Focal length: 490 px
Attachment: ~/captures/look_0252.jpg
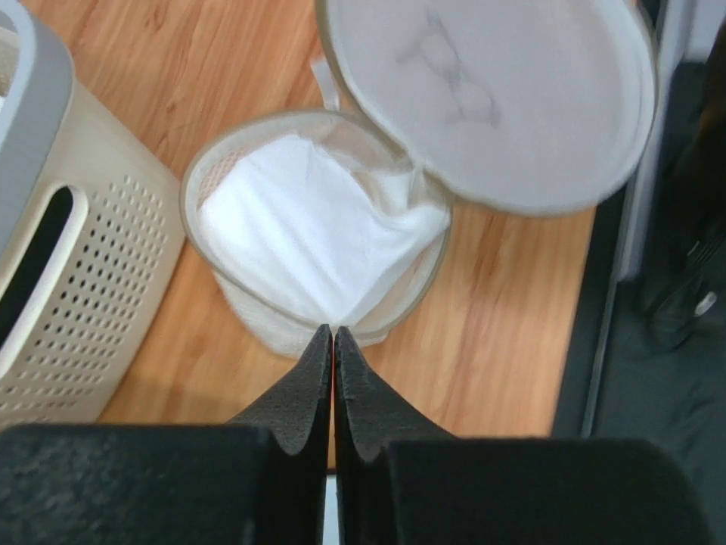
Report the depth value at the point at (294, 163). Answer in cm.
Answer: Looking through the camera, the point at (294, 163) is about 30 cm away.
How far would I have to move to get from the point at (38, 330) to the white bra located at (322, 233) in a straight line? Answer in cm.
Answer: The distance separating the point at (38, 330) and the white bra located at (322, 233) is roughly 17 cm.
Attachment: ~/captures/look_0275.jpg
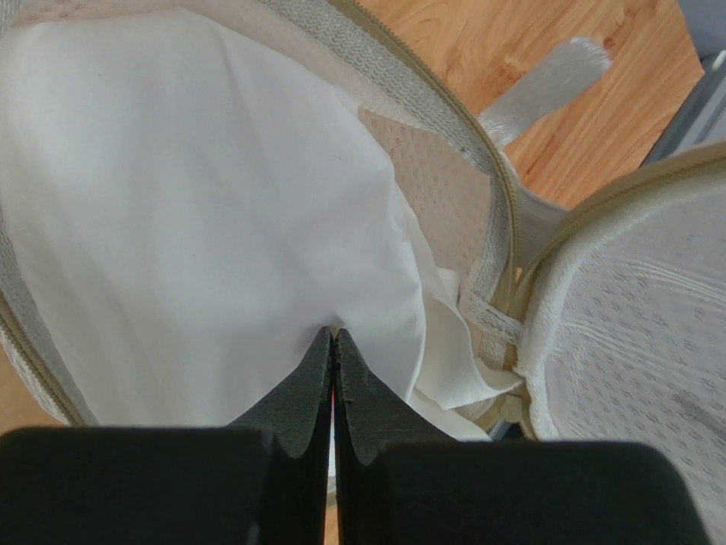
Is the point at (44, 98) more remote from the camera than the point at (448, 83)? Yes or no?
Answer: No.
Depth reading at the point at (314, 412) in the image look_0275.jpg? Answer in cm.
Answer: The picture puts the point at (314, 412) in the image look_0275.jpg at a depth of 8 cm.
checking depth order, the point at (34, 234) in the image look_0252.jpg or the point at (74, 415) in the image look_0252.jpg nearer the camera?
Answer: Between the point at (34, 234) in the image look_0252.jpg and the point at (74, 415) in the image look_0252.jpg, the lens is nearest to the point at (34, 234) in the image look_0252.jpg.
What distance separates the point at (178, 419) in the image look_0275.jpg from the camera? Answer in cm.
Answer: From the look of it, the point at (178, 419) in the image look_0275.jpg is 17 cm from the camera.
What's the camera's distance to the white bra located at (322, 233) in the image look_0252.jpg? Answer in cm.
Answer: The distance between the lens and the white bra located at (322, 233) in the image look_0252.jpg is 29 cm.
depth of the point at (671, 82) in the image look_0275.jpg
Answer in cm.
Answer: The point at (671, 82) in the image look_0275.jpg appears at a camera distance of 36 cm.
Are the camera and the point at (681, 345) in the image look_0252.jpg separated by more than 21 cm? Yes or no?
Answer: Yes.
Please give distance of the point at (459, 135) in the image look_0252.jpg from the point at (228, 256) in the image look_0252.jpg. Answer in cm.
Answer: Taking depth into account, the point at (459, 135) in the image look_0252.jpg and the point at (228, 256) in the image look_0252.jpg are 16 cm apart.
